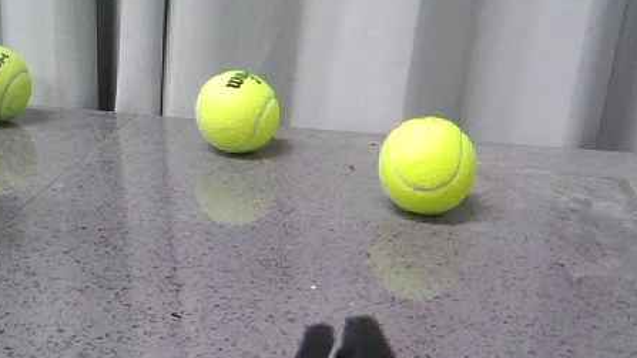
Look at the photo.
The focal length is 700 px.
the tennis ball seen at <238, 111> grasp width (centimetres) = 7
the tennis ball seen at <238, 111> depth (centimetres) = 54
